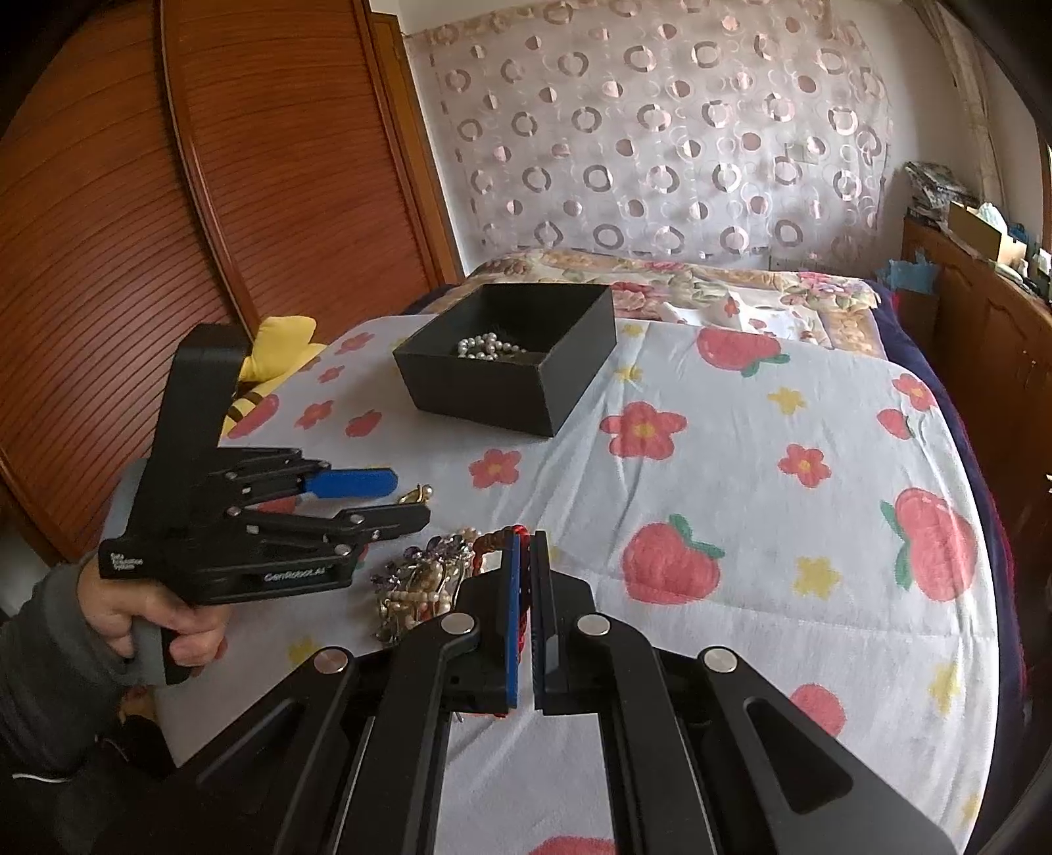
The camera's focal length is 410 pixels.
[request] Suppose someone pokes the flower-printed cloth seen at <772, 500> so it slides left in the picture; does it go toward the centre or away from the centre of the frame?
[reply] toward the centre
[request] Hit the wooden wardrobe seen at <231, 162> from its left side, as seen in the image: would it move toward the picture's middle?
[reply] yes
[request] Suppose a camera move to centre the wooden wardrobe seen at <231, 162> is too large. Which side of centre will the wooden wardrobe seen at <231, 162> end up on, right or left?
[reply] right
